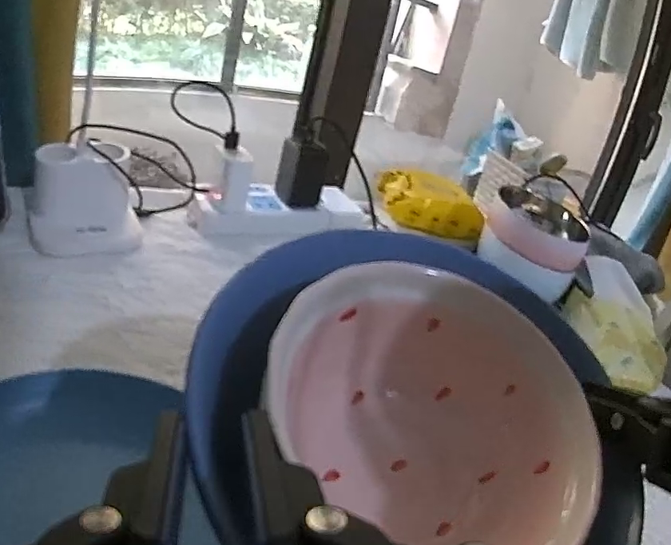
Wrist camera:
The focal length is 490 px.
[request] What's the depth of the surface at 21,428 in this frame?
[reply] 20.8 centimeters
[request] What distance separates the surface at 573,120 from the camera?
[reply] 229.4 centimeters
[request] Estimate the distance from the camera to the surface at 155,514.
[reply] 7.1 centimeters
